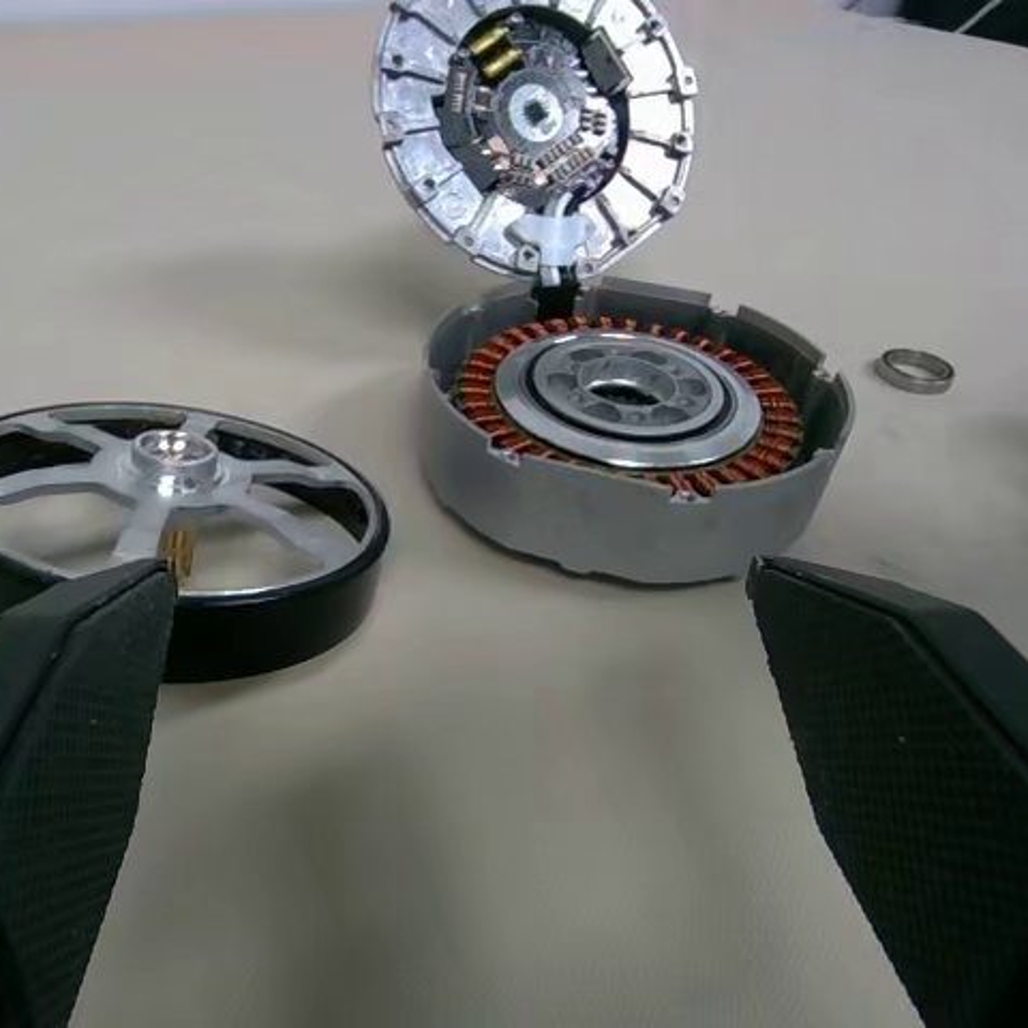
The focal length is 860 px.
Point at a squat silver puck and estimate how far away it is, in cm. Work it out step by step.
Location: (921, 373)
Endpoints: (877, 371), (954, 371)
Apparent span = 954 - 877 = 77 px
Real span ~ 2.2 cm
Distance from the camera = focal length * real span / apparent span = 860 * 2.2 / 77 = 24.6 cm
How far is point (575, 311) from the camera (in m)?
0.224
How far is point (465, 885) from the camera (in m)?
0.123
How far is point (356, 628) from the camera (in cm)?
16.0
